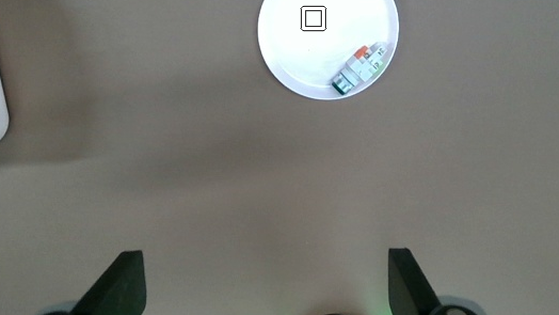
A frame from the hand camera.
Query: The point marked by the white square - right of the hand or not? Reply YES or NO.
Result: YES
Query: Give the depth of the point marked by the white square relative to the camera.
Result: 55.2 cm
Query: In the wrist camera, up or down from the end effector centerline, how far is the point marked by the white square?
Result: up: 12.9 cm
